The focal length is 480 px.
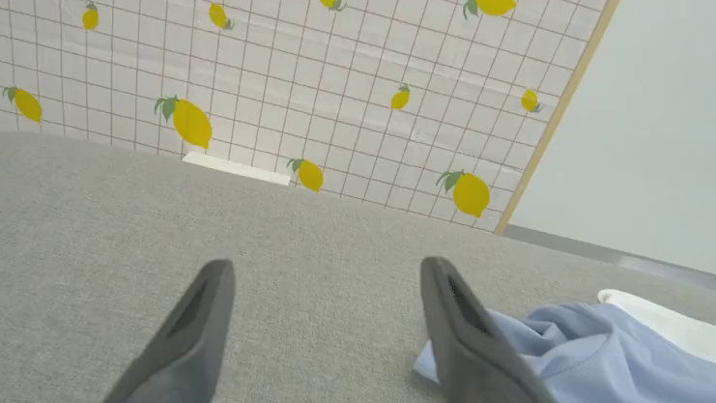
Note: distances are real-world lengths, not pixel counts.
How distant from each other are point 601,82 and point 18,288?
1157mm

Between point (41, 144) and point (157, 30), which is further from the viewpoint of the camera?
point (157, 30)

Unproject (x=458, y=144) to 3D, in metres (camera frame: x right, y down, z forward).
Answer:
(0.198, -0.113, 0.971)

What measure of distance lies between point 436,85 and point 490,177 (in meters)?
0.226

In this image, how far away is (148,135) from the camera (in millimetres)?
947

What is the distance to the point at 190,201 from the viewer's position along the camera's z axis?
1.250 ft

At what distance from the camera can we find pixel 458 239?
46.3cm

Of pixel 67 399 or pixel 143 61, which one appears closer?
pixel 67 399

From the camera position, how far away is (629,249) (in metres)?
1.302

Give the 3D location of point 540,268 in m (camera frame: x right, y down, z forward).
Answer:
(0.169, 0.062, 0.451)

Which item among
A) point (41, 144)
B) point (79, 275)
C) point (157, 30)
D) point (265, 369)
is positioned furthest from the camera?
point (157, 30)

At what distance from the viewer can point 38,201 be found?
1.075 ft

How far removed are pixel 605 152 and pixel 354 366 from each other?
1097 millimetres

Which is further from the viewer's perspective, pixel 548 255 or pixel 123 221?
pixel 548 255

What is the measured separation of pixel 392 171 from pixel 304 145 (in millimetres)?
189

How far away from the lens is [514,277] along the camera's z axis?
0.416 meters

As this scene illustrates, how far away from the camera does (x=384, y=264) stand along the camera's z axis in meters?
0.369

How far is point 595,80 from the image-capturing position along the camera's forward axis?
3.589 feet

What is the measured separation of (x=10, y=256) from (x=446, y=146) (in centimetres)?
81.8

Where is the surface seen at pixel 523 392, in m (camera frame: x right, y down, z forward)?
(0.025, 0.029, 0.072)

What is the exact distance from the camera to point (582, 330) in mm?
295

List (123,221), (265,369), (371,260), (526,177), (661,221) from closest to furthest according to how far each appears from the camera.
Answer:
(265,369) → (123,221) → (371,260) → (526,177) → (661,221)

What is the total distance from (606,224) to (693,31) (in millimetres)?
467
